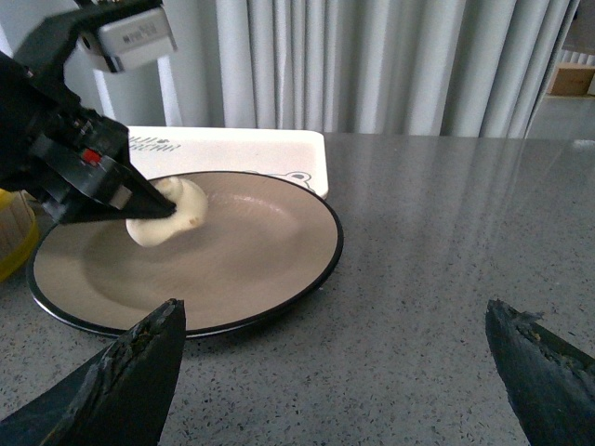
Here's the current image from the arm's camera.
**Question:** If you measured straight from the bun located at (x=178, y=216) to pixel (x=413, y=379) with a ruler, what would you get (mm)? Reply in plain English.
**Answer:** Estimated: 197 millimetres.

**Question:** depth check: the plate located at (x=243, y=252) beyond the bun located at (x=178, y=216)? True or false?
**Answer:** true

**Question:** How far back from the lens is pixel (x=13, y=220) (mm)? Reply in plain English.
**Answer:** 317 millimetres or so.

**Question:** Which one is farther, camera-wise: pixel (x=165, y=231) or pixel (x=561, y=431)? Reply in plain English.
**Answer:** Pixel (x=165, y=231), I'd say.

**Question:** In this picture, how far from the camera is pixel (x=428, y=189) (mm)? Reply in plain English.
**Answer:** Looks like 483 millimetres.

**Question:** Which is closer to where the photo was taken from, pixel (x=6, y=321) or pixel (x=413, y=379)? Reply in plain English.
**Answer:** The closer one is pixel (x=413, y=379).

